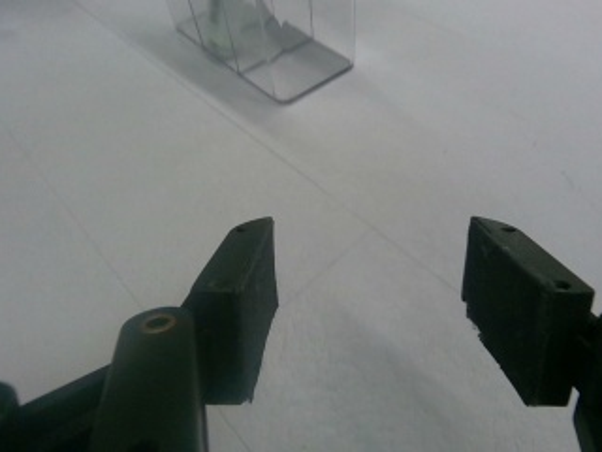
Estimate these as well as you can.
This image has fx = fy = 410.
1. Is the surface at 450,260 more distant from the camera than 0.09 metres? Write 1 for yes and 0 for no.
1
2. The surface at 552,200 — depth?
0.176 metres
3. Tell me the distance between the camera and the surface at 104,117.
0.242 metres
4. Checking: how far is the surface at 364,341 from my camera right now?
0.149 metres
